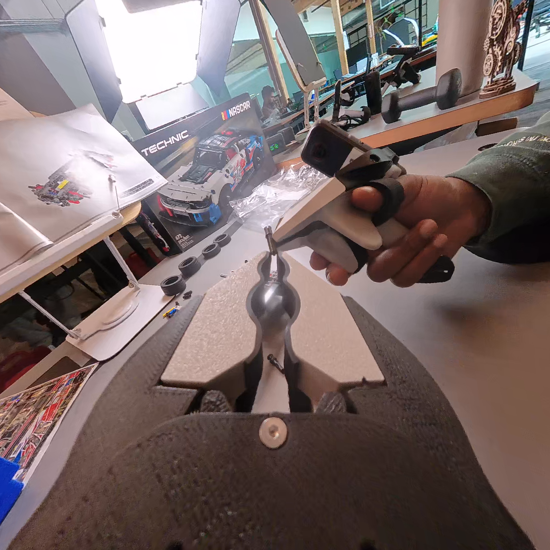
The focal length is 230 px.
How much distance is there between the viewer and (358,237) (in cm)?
16.0

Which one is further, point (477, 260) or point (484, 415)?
point (477, 260)

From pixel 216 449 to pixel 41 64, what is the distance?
5.124 metres

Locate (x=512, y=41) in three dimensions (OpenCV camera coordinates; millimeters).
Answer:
(414, -407, 403)

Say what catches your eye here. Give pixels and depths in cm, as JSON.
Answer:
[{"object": "small black pin", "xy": [270, 239], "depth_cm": 14.7}, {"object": "table", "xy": [446, 342], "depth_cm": 19.8}]

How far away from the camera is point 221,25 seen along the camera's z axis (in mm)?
473

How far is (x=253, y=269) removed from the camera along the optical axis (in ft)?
0.372

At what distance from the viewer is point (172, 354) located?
71 millimetres

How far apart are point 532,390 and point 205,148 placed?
0.681 metres

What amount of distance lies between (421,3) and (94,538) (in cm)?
556.6

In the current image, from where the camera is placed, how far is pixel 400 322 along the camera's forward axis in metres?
0.228

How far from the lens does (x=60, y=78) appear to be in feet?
10.333

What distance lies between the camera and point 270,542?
0.122ft

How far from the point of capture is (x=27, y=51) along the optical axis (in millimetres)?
2960

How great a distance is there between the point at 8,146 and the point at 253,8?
5953mm

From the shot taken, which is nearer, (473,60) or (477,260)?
(477,260)

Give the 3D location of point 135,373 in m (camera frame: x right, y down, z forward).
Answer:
(-0.040, 0.028, 0.066)

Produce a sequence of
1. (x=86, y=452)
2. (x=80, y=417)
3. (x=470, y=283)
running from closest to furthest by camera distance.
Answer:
(x=86, y=452), (x=470, y=283), (x=80, y=417)
